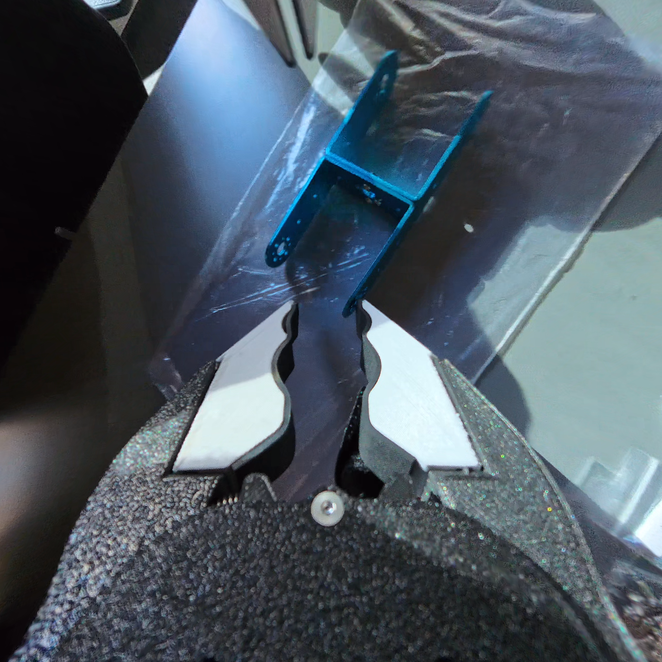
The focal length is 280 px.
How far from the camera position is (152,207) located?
198mm

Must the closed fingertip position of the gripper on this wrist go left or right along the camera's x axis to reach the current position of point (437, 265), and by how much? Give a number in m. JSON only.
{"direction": "right", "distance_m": 0.060}

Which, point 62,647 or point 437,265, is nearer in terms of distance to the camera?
point 62,647

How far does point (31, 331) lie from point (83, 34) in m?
0.24

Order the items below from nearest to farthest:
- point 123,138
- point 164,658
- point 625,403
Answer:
point 164,658, point 625,403, point 123,138

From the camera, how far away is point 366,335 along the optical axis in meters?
0.10

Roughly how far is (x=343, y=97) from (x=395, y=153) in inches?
1.97

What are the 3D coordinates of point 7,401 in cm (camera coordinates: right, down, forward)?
(-25.9, 5.6, 22.2)

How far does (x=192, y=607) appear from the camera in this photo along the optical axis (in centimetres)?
4.1

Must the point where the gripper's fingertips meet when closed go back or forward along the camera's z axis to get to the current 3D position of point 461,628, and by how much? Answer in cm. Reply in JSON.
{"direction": "back", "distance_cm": 11.4}

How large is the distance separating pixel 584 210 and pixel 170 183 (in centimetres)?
25.0

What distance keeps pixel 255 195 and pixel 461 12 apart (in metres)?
0.15

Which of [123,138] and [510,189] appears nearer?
[510,189]

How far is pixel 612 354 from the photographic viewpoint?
0.14m

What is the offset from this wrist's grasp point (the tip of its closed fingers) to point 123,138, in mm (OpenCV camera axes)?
(-157, -132, 60)

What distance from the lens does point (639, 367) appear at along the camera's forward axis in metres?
0.13

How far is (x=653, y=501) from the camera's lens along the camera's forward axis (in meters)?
0.13

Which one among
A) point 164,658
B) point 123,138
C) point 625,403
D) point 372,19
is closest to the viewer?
point 164,658

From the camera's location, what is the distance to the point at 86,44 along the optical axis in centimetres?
21.9

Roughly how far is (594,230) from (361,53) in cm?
16.6

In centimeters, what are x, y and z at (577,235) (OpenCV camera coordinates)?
(12.4, -4.8, 14.0)

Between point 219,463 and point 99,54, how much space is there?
33.4cm

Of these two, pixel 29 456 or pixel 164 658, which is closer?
pixel 164 658

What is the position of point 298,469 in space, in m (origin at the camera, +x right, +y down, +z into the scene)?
(-0.020, 0.084, 0.169)

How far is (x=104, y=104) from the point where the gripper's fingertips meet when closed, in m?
0.24

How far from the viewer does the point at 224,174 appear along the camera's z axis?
0.19 meters

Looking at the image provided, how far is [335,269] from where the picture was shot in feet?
0.55
